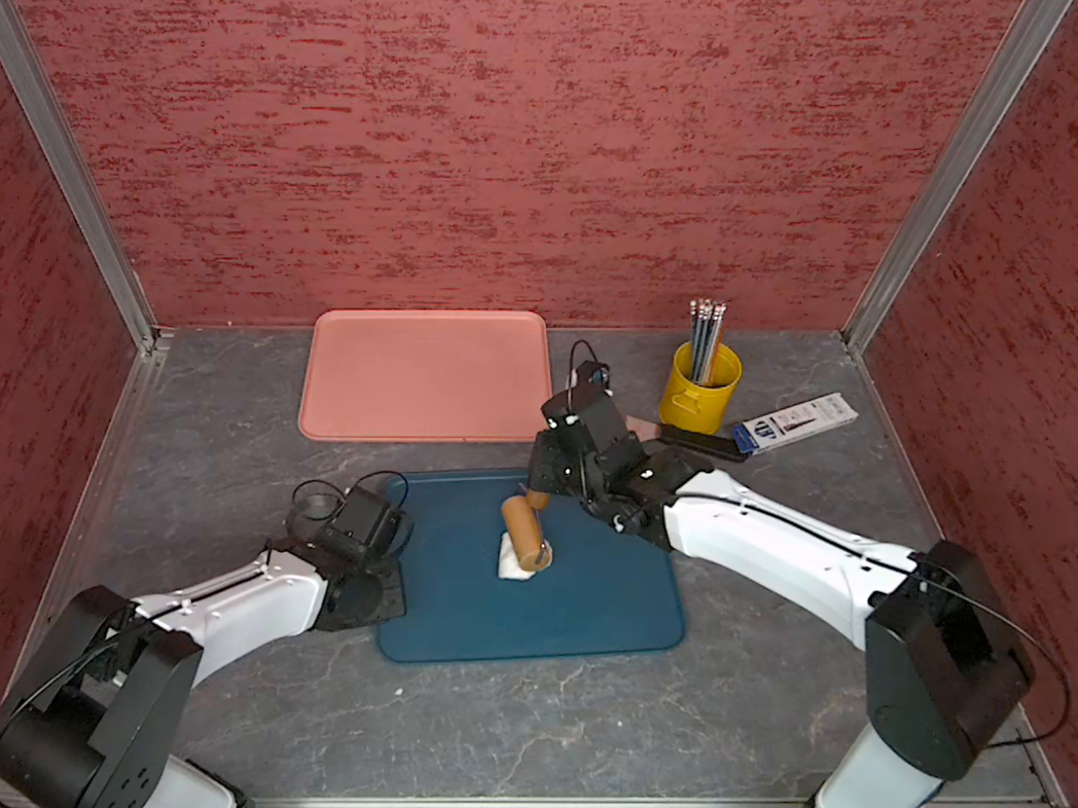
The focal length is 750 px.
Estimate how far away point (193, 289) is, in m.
1.207
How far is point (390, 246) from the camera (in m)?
1.138
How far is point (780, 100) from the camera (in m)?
0.958
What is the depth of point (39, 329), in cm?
97.0
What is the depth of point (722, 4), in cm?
86.1
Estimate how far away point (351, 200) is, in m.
1.074
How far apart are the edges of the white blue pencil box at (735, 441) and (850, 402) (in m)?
0.197
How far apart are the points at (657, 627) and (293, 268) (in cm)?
75.4
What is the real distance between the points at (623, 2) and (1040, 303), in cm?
60.5
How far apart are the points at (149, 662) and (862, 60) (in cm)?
100.2
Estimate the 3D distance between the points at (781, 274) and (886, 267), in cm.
15.1
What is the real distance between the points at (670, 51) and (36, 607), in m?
1.072
